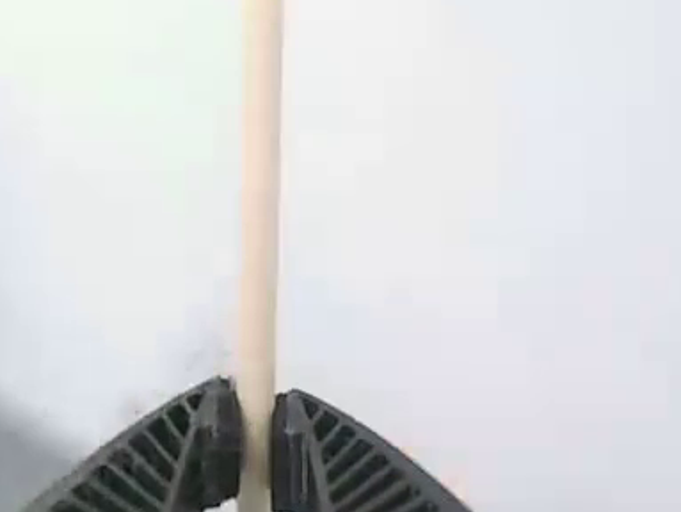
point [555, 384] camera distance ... 0.42 metres
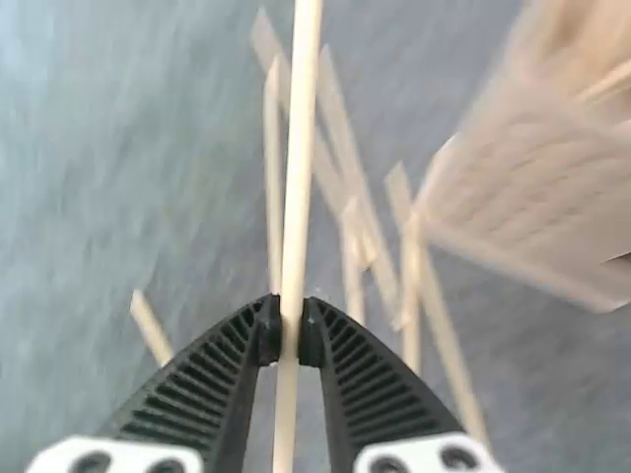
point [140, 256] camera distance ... 0.28 metres
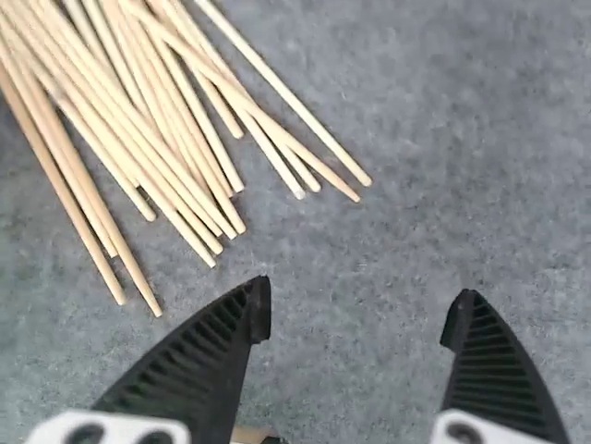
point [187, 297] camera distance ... 0.24 metres
